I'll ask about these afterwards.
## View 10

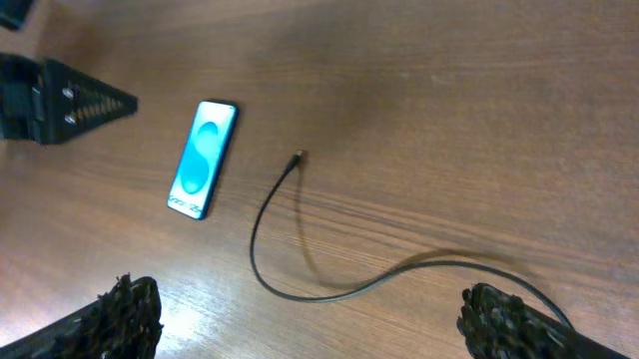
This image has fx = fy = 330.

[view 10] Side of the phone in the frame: left.
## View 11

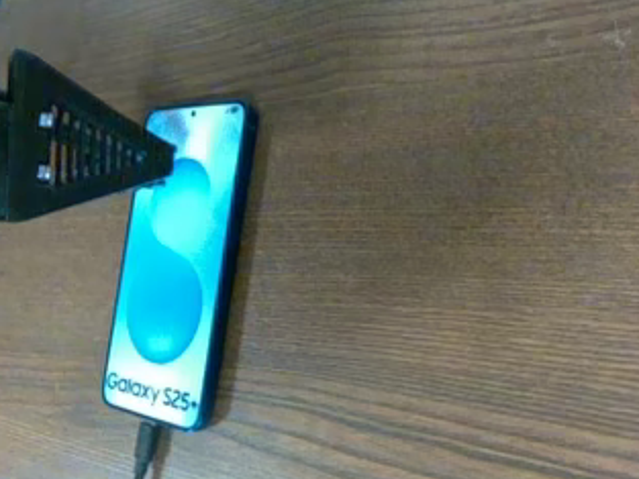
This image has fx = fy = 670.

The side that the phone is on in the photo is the left.
